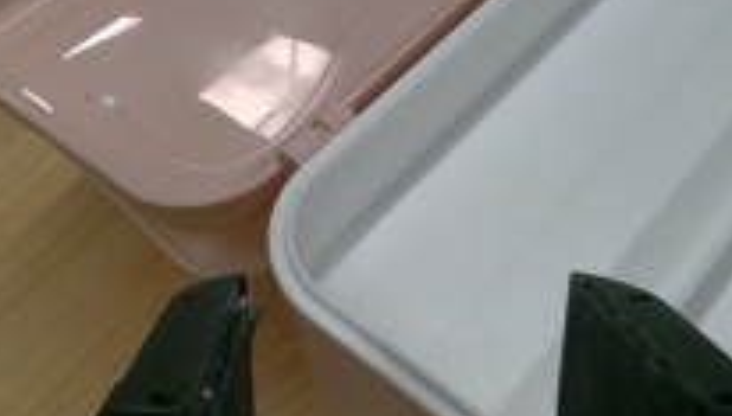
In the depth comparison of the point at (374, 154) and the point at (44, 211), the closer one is the point at (374, 154).
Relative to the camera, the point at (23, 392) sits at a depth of 28 centimetres.
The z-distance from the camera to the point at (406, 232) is 19 centimetres.
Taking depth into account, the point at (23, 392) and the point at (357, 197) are 17 centimetres apart.
